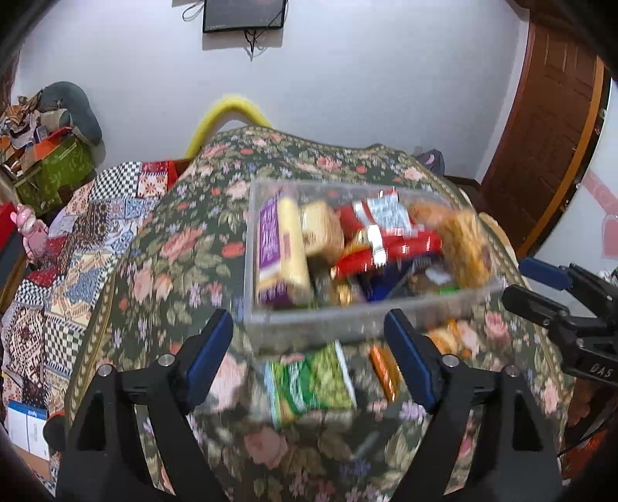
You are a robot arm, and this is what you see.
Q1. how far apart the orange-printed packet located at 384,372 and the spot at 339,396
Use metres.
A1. Straight line: 0.047 m.

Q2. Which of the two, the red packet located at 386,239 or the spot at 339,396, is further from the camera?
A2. That would be the red packet located at 386,239.

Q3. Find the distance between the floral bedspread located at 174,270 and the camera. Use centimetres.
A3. Depth: 23.6 cm.

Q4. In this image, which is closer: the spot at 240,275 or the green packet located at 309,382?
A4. Pretty sure it's the green packet located at 309,382.

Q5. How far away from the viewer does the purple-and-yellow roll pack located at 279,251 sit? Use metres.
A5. 0.176 m or so.

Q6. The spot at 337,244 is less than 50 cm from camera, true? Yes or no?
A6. Yes.

